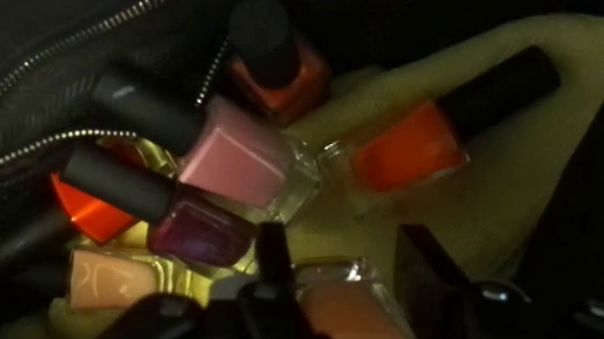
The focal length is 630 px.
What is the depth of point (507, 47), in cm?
21.1
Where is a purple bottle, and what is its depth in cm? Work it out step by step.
Pixel: (130, 192)
Opposite edges: (68, 161), (240, 258)
Size in pixels = √((240 - 68)² + (258 - 161)²) = 197 px
True size ≈ 6.7 cm
Depth = focal length · true size / size in pixels = 630 · 6.7 / 197 = 21.4 cm
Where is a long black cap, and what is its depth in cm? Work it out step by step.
Pixel: (520, 81)
Opposite edges: (449, 120), (552, 63)
Size in pixels = √((552 - 449)² + (120 - 63)²) = 118 px
True size ≈ 3.7 cm
Depth = focal length · true size / size in pixels = 630 · 3.7 / 118 = 19.8 cm
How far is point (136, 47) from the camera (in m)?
0.203
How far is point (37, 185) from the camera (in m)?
0.224
